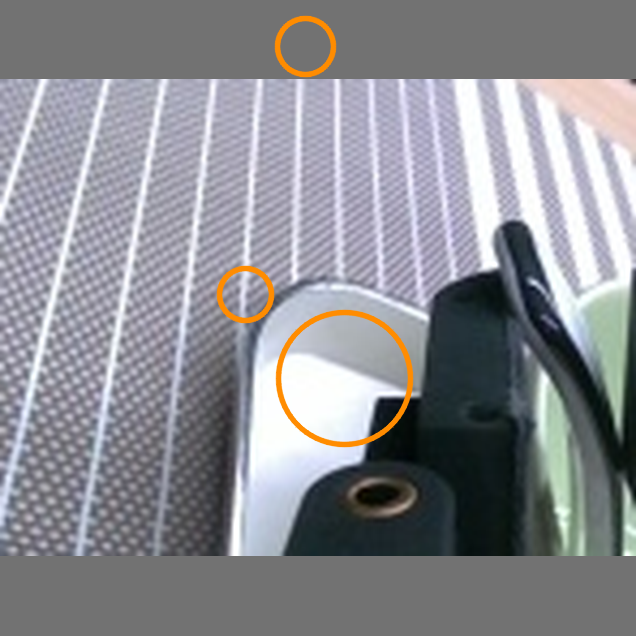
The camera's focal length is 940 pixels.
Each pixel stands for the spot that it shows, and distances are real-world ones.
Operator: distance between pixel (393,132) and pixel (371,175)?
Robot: 27 mm.
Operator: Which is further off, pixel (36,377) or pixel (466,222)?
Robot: Pixel (466,222).
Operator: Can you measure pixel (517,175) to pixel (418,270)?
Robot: 85 mm.
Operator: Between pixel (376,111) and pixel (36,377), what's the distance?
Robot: 153 mm.
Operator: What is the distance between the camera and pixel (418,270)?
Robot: 256 mm.
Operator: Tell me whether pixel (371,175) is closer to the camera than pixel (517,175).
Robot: Yep.
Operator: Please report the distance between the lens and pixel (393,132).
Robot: 289 mm.
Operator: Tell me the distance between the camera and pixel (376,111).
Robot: 291 mm.
